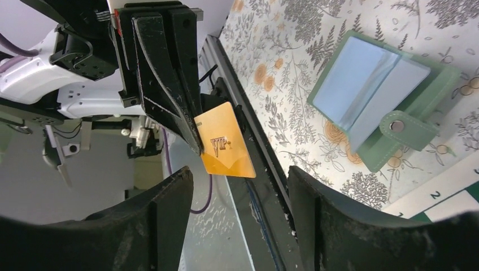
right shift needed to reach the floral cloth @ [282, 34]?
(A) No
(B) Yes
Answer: (B)
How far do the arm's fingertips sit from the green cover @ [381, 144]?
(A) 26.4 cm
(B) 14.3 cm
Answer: (B)
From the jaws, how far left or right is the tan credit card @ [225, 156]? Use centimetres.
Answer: Left by 1.2 cm
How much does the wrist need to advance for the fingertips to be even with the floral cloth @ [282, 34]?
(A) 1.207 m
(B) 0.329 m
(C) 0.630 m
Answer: (B)
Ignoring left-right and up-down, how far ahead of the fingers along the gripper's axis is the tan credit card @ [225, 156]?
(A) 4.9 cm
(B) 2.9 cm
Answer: (B)
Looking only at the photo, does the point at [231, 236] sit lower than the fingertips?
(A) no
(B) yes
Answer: (B)
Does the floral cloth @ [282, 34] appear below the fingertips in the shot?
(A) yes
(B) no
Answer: (B)
